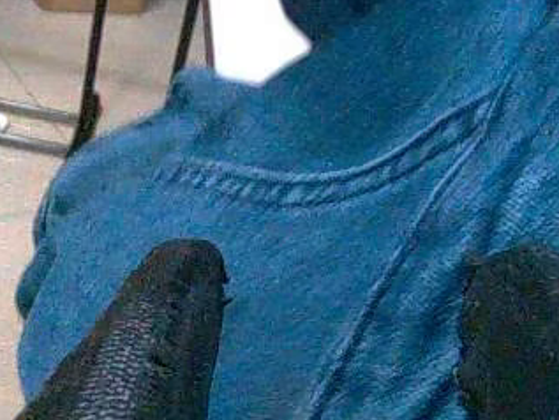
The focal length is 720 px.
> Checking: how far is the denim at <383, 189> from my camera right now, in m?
0.153
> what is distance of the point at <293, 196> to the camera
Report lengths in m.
0.173
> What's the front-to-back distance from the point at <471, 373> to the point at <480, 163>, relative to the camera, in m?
0.032
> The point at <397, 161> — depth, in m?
0.154
